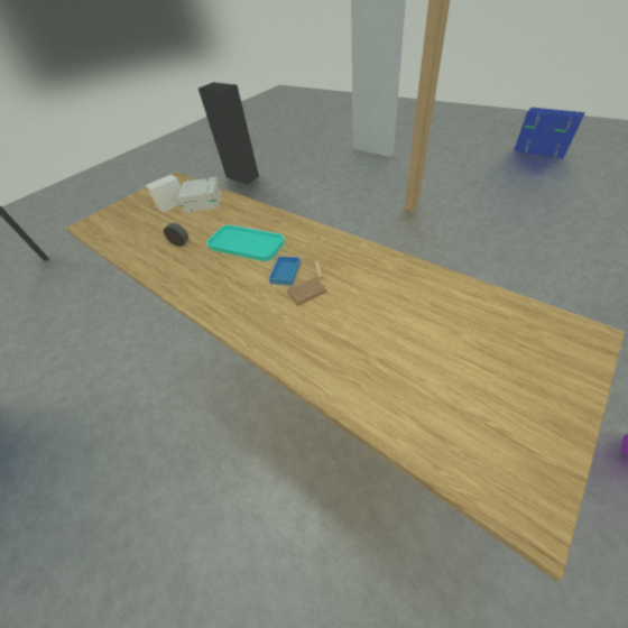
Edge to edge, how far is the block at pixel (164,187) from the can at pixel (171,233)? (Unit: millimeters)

247

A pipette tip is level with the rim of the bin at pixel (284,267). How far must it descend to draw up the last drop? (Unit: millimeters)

21

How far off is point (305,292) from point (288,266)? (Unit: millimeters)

150

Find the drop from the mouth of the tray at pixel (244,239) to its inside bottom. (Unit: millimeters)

14

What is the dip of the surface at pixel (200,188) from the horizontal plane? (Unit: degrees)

1

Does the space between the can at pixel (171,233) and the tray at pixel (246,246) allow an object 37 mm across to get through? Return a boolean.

true

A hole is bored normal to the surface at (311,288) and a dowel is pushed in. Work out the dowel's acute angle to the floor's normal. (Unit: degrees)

2

